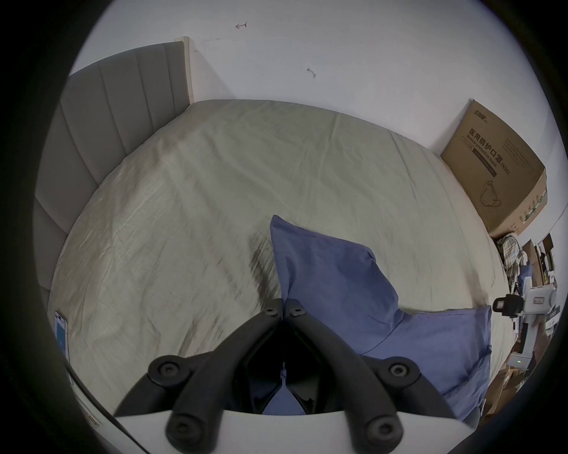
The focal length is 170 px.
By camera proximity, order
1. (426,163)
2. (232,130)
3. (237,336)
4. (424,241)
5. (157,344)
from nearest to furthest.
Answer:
(237,336) → (157,344) → (424,241) → (232,130) → (426,163)

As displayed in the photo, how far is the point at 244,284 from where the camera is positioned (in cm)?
20.0

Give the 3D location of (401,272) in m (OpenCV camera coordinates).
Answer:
(0.197, 0.076, 0.233)

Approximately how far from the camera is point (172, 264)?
0.649 feet

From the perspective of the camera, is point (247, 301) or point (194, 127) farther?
point (194, 127)

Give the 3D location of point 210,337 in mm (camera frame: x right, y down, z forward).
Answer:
(-87, 128, 157)

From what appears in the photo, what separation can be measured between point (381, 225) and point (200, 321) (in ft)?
1.079

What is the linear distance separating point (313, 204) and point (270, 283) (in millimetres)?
154

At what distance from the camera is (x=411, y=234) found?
11.12 inches

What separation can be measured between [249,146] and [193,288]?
13.27 inches

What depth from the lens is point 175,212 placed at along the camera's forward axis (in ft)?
0.805

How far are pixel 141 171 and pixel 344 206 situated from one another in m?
0.472

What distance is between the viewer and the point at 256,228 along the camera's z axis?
248mm

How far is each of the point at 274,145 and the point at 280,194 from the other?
0.174m

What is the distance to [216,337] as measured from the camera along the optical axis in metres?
0.159

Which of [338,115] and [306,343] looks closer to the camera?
[306,343]

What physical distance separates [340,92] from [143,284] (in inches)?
37.62

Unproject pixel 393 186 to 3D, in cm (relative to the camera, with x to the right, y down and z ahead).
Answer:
(28.0, -10.6, 36.4)

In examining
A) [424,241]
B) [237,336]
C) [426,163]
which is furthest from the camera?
[426,163]

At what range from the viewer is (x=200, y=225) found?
0.780 feet

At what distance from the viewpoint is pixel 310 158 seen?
37.1cm

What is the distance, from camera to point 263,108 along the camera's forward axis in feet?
1.841
